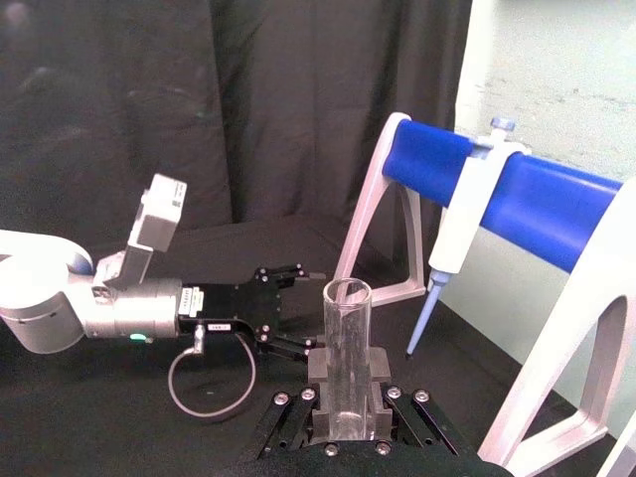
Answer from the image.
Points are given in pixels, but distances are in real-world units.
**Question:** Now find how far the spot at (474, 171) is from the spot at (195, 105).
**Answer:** 523 mm.

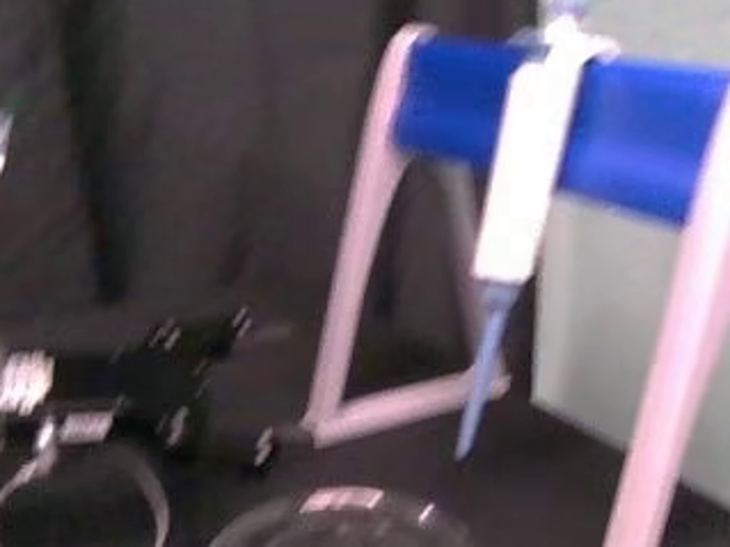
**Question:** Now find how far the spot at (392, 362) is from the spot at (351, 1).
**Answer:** 376 mm.

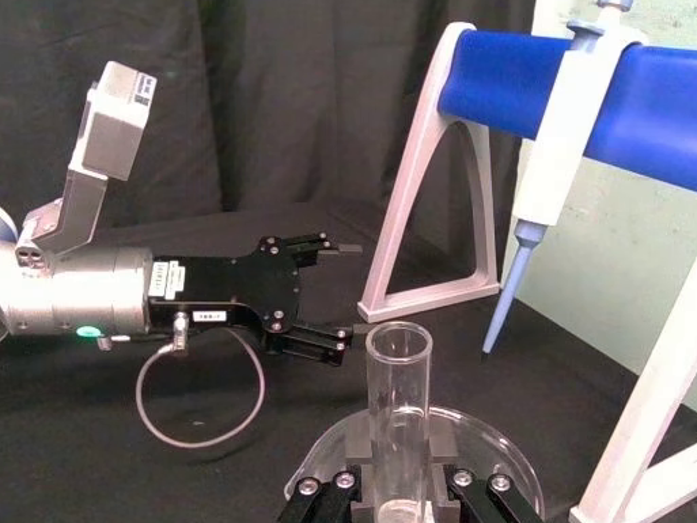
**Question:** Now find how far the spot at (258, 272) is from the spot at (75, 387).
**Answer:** 197 mm.

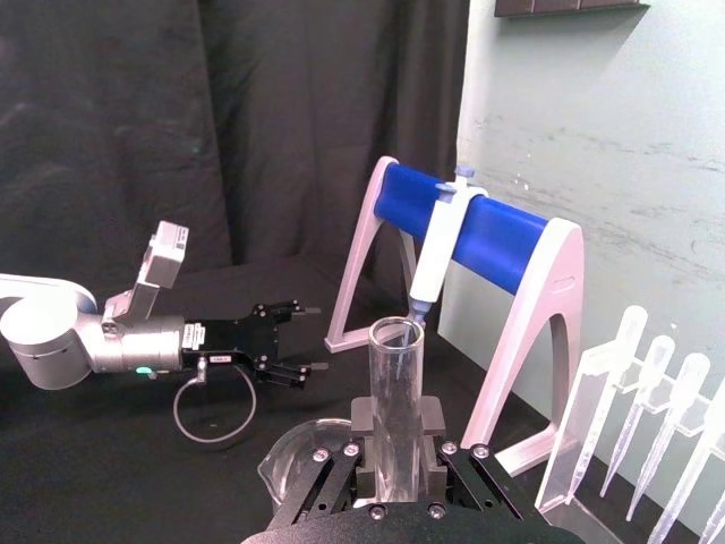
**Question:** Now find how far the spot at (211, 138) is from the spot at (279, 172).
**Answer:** 143 mm.

